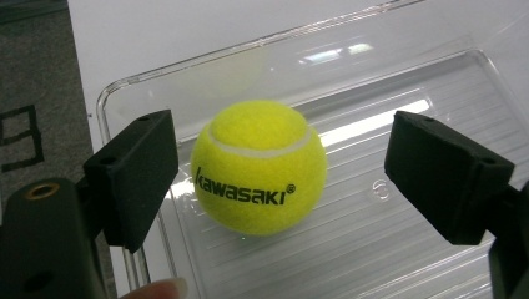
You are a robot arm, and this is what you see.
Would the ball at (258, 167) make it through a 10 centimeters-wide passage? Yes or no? Yes
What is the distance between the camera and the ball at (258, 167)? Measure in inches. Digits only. 4.4
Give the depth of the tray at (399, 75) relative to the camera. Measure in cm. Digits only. 20.0
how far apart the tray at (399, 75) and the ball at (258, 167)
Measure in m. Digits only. 0.149
